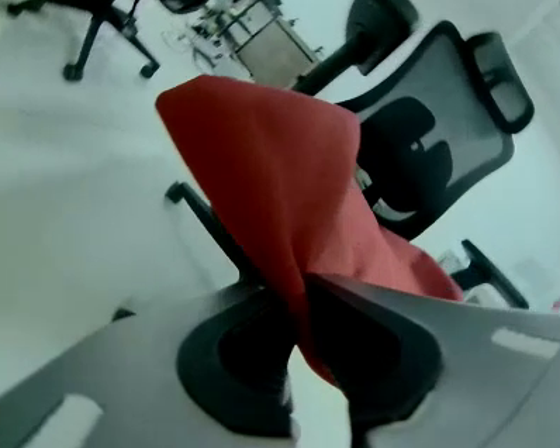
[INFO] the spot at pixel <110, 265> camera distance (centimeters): 38.0
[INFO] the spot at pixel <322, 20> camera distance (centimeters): 164.1
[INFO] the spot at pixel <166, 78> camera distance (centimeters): 79.4
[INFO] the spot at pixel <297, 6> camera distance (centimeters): 168.7
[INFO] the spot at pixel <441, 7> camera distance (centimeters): 108.1
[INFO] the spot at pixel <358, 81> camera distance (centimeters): 171.4
